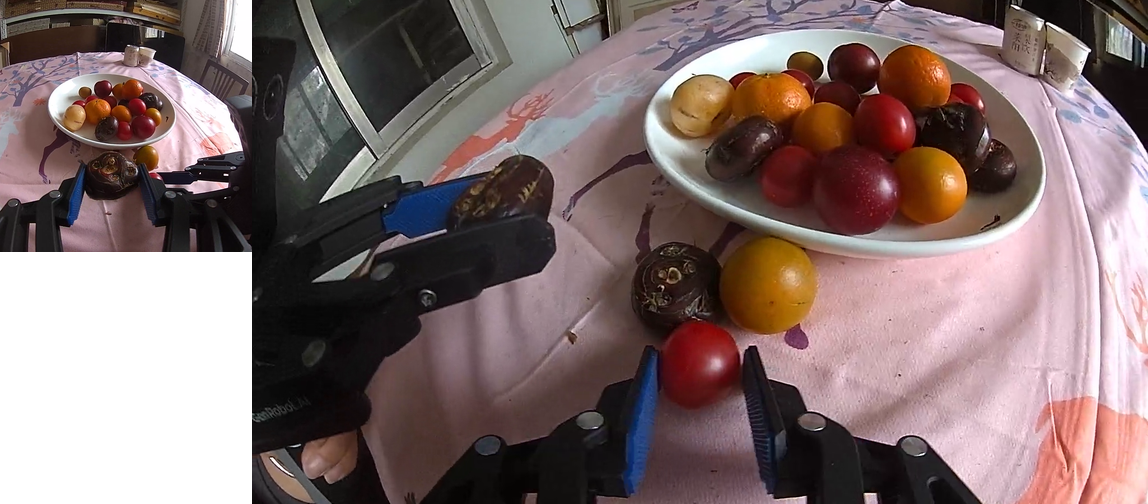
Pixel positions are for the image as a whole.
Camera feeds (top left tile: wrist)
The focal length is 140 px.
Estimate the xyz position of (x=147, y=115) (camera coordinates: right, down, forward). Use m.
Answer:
(0.039, -0.019, 0.256)

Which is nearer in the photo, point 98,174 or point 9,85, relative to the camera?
point 98,174

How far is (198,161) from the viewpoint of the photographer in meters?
0.182

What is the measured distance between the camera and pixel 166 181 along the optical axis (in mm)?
182

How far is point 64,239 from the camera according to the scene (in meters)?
0.109

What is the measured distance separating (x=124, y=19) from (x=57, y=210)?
1.572 metres

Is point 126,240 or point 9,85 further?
point 9,85

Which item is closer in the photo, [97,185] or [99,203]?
[97,185]

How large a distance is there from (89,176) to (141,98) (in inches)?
8.30

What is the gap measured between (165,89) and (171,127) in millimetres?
250

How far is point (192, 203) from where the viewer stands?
2.92 inches

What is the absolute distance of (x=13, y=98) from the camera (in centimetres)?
28.9

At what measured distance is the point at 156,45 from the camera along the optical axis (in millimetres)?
1322

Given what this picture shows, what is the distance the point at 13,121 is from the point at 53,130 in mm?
102

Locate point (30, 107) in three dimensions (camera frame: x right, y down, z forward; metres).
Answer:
(-0.214, -0.044, 0.272)

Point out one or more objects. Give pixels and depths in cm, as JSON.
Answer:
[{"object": "dark brown wrinkled fruit", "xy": [112, 179], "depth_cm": 9.8}, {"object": "paper cup", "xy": [146, 56], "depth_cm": 56.8}, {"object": "can", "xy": [131, 56], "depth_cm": 55.8}, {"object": "wooden chair", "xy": [222, 83], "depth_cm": 82.3}]

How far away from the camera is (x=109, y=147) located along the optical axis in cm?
19.3

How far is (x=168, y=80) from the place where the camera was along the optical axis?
1.693ft
